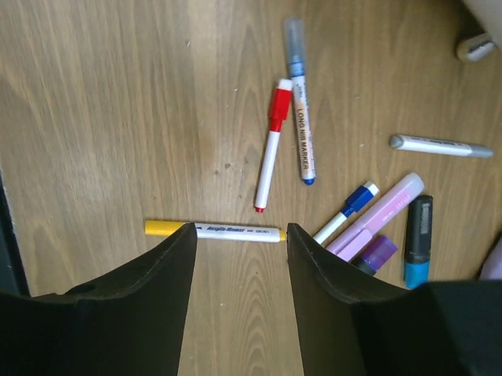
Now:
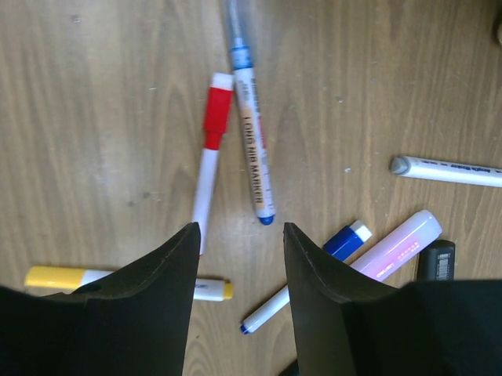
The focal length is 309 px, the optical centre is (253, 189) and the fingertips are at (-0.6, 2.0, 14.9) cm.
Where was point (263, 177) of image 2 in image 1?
[309, 150]
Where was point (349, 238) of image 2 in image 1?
[364, 193]
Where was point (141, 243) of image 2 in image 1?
[221, 202]
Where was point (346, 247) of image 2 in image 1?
[362, 199]
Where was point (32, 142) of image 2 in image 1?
[152, 129]
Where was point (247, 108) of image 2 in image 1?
[300, 103]
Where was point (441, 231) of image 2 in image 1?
[424, 187]
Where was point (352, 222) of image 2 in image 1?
[364, 182]
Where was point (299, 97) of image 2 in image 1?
[331, 95]
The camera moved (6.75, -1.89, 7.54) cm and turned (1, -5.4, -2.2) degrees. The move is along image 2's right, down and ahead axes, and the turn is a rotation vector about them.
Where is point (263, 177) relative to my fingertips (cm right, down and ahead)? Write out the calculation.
In image 1: (309, 150)
Lens distortion: small
With the camera's turn undone = (309, 150) rotated by (-1, 5.4, 2.2) degrees = (341, 157)
Shift in x = 341 − 263 = 78 px
Pixels from centre = 341 − 253 = 88 px
Depth = (focal length × move right − pixels from centre × move ahead) / shift = (309 × 6.75 − 88 × 7.54) / 78 = (2085.75 − 663.52) / 78 = 1422.23 / 78 = 18.2 cm
Right of the camera = (x − centre x) × depth / focal length = (263 − 253) × 18.2 / 309 = 0.6 cm
Down from the camera = (y − centre y) × depth / focal length = (177 − 189) × 18.2 / 309 = -0.7 cm
Offset = (right, down, depth) − fingertips = (0.6, -0.7, 18.2) − (-0.6, 2.0, 14.9) = (1.2, -2.7, 3.3) cm
Between the fingers? no
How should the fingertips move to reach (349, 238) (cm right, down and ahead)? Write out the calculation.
In image 1: (364, 193)
Lens distortion: small
With the camera's turn undone = (364, 193) rotated by (-1, 5.4, 2.2) degrees = (398, 204)
Shift in x = 398 − 349 = 49 px
Pixels from centre = 398 − 253 = 145 px
Depth = (focal length × move right − pixels from centre × move ahead) / shift = (309 × 6.75 − 145 × 7.54) / 49 = (2085.75 − 1093.3) / 49 = 992.45 / 49 = 20.3 cm
Right of the camera = (x − centre x) × depth / focal length = (349 − 253) × 20.3 / 309 = 6.3 cm
Down from the camera = (y − centre y) × depth / focal length = (238 − 189) × 20.3 / 309 = 3.2 cm
Offset = (right, down, depth) − fingertips = (6.3, 3.2, 20.3) − (-0.6, 2.0, 14.9) = (6.9, 1.2, 5.4) cm
Between the fingers? no
